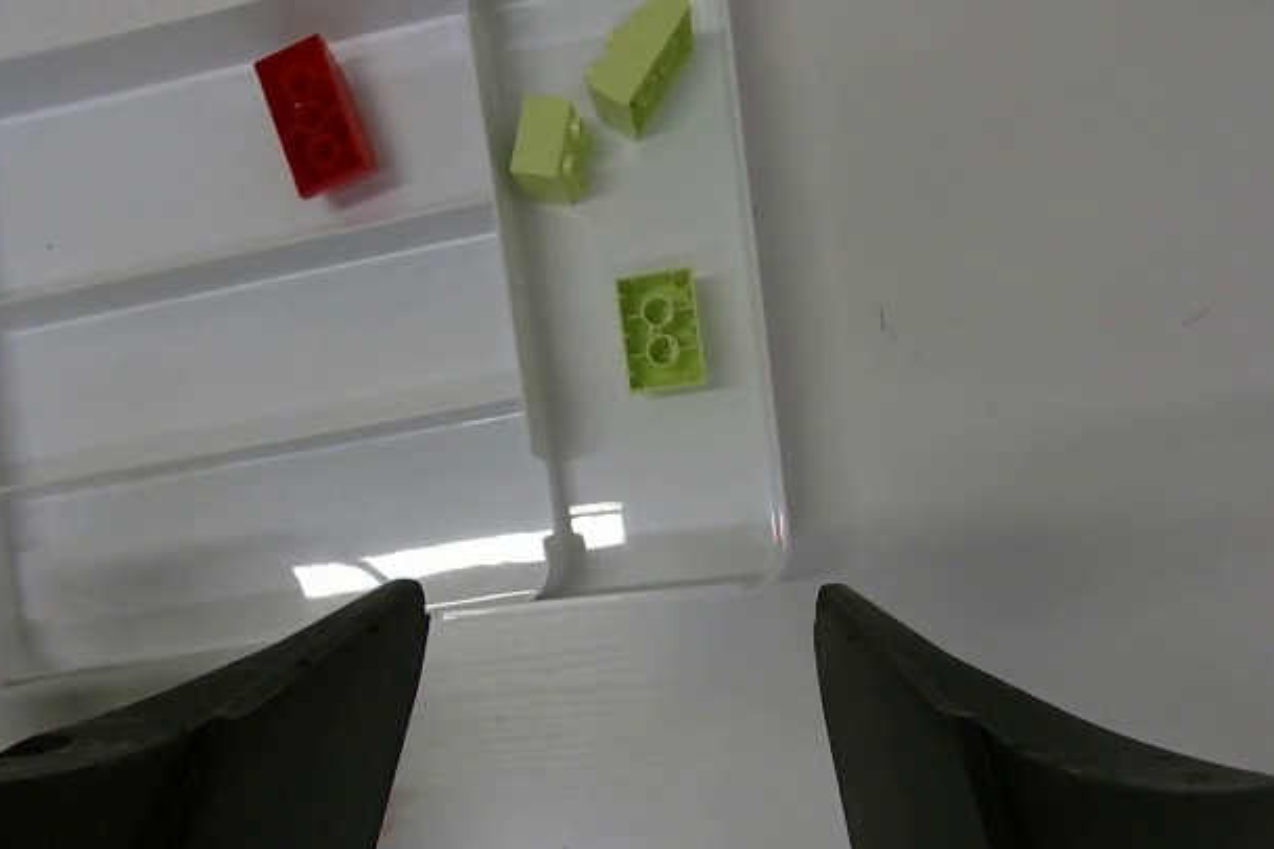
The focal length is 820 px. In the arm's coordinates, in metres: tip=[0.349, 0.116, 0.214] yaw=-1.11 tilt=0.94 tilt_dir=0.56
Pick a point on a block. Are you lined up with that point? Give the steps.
Block: pixel (310, 103)
Spot straight below the gripper: (703, 569)
Offset right in the picture ≈ -0.161 m
Offset up in the picture ≈ 0.195 m
Picture right, in the arm's axes = (cos(yaw), sin(yaw)) = (cos(-1.11), sin(-1.11)) = (0.445, -0.896)
Picture up, in the arm's axes = (-sin(yaw), cos(yaw)) = (0.896, 0.445)
Move = offset right × picture right + offset up × picture up = -0.161 × (0.445, -0.896) + 0.195 × (0.896, 0.445) = (0.103, 0.231) m
Target = tip + move = (0.349, 0.116) + (0.103, 0.231) = (0.452, 0.347) m
Length of the move = √(0.103² + 0.231²) = 0.253 m
Lined up (within 0.02 m)? 0.253 ≥ 0.02, so no
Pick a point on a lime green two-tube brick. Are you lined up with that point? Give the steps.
Lime green two-tube brick: pixel (553, 147)
Spot straight below the gripper: (703, 569)
Offset right in the picture ≈ -0.055 m
Offset up in the picture ≈ 0.166 m
Picture right, in the arm's axes = (cos(yaw), sin(yaw)) = (cos(-1.11), sin(-1.11)) = (0.445, -0.896)
Picture up, in the arm's axes = (-sin(yaw), cos(yaw)) = (0.896, 0.445)
Move = offset right × picture right + offset up × picture up = -0.055 × (0.445, -0.896) + 0.166 × (0.896, 0.445) = (0.124, 0.123) m
Target = tip + move = (0.349, 0.116) + (0.124, 0.123) = (0.473, 0.239) m
Length of the move = √(0.124² + 0.123²) = 0.175 m
Lined up (within 0.02 m)? 0.175 ≥ 0.02, so no
